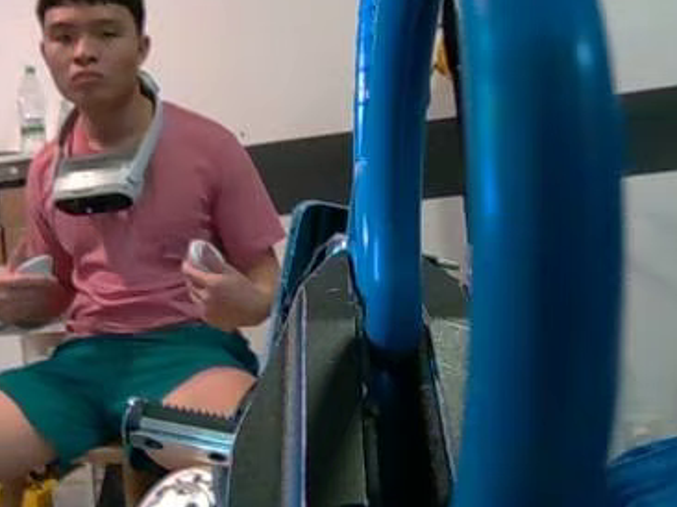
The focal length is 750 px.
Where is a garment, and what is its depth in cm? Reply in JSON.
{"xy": [119, 258], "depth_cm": 118.2}
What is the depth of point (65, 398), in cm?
106.7
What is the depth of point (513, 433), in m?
0.052
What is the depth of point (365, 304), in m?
0.076
